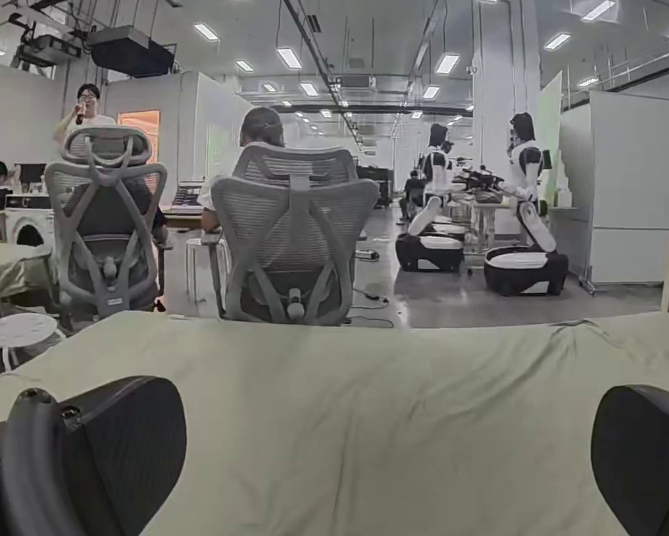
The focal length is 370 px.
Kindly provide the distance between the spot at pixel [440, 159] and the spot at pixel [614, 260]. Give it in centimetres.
Roughly 198.0 centimetres.
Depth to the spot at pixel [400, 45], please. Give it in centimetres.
Roughly 770.6 centimetres.
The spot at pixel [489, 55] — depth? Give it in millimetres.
Roughly 5095 millimetres.
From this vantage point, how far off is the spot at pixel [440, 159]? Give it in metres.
Roughly 3.566 metres.
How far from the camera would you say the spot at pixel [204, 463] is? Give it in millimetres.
Roughly 560 millimetres.
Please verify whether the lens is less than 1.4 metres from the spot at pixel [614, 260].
No.
